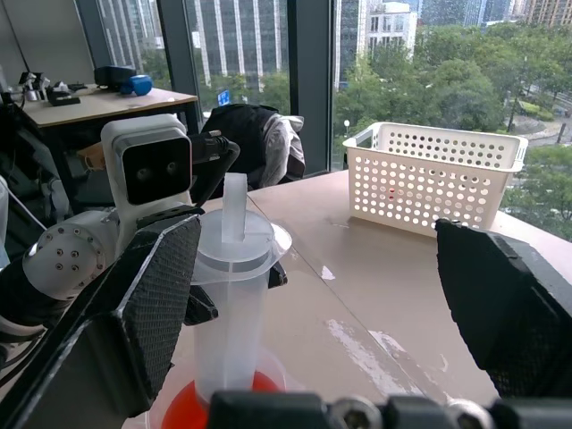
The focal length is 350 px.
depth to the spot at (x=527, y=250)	7.6cm
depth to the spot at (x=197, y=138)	21.4cm
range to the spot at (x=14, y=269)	26.4cm
